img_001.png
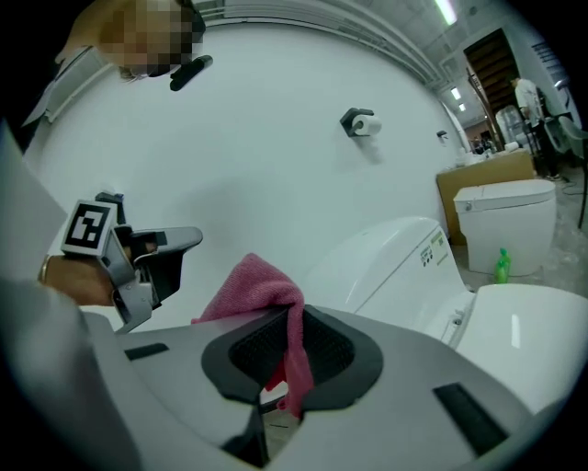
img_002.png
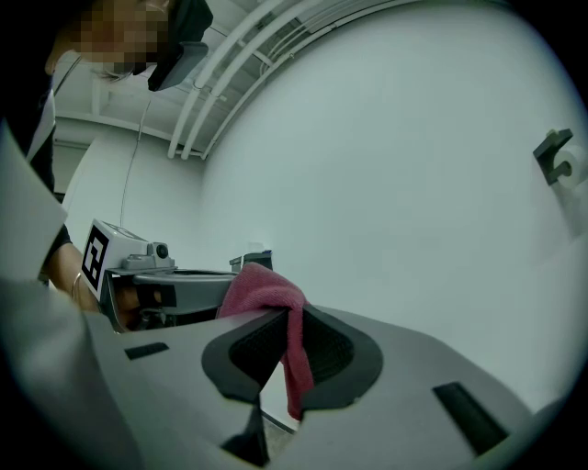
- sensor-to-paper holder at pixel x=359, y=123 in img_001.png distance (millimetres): 474
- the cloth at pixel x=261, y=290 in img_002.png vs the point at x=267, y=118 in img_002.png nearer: cloth at pixel x=261, y=290 in img_002.png
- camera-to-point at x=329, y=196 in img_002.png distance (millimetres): 412
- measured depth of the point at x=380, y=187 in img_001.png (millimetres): 590
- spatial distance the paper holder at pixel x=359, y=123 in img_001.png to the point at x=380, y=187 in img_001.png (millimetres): 312
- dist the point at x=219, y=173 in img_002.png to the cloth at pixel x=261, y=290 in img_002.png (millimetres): 1329
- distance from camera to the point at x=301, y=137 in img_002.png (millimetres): 512
